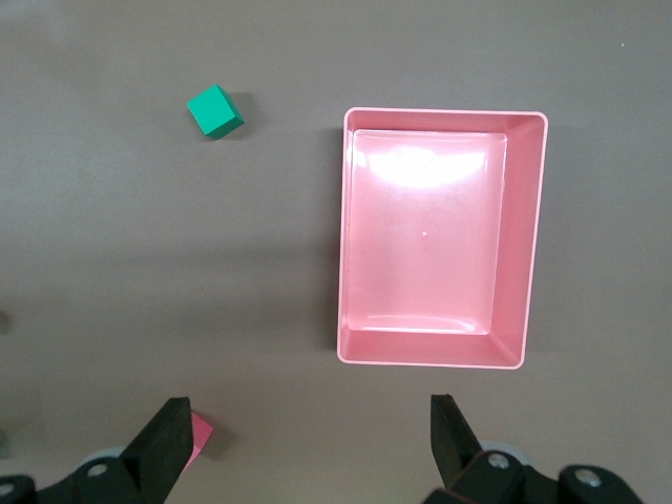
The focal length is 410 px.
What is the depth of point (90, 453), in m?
0.680
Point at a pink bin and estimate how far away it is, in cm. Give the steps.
Position in the image: (442, 184)
Edges: (437, 365), (446, 111)
Span in pixels = sqrt((446 - 437)**2 + (365 - 111)**2) = 254 px
True span ~ 33.2 cm
Distance = focal length * true span / span in pixels = 410 * 33.2 / 254 = 53.6 cm
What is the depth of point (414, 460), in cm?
66.0
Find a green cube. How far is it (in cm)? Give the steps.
Position in the image: (213, 109)
Edges: (203, 93), (228, 133)
Span in pixels = sqrt((228 - 203)**2 + (133 - 93)**2) = 47 px
True span ~ 6.0 cm
Distance = focal length * true span / span in pixels = 410 * 6.0 / 47 = 52.3 cm
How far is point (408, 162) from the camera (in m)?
0.586
